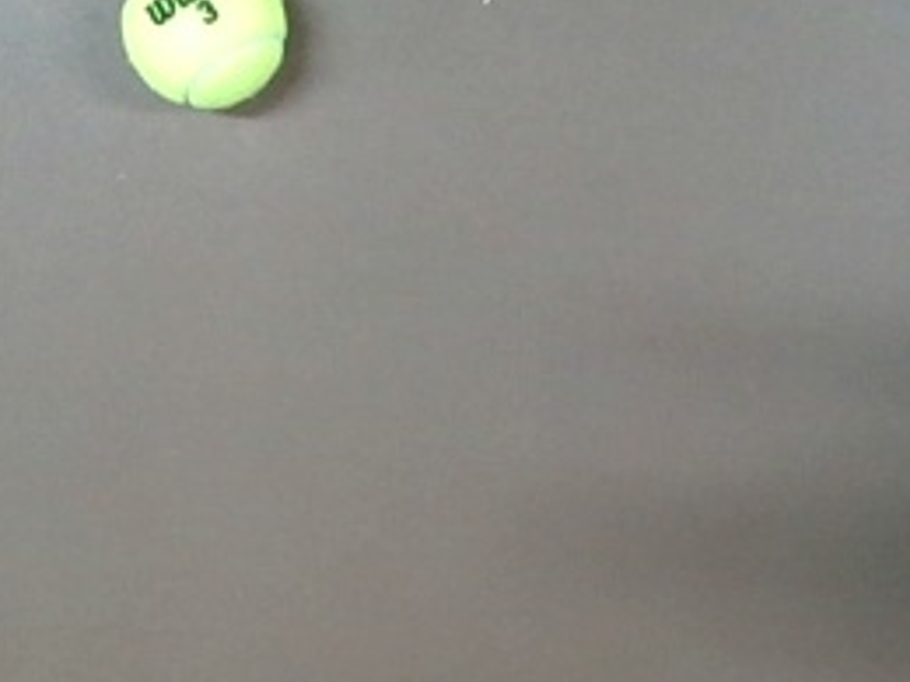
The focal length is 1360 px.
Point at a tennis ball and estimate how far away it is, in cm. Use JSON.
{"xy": [204, 15], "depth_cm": 55.5}
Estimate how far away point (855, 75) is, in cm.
61.0
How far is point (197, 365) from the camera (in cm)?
63.7
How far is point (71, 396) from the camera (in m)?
0.64
